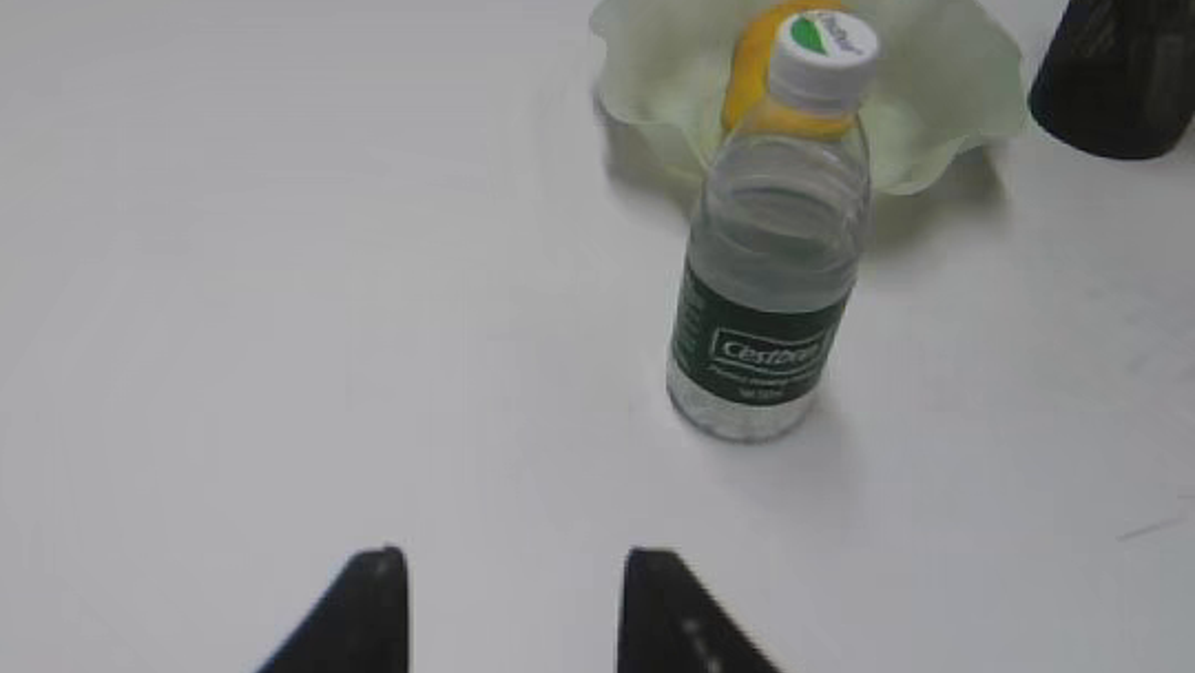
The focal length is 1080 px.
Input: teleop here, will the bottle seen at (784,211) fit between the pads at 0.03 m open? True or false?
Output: False.
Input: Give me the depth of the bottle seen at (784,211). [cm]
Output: 35.5
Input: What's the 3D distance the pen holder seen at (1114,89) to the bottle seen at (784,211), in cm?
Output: 29.9
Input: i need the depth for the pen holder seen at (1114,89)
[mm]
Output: 546
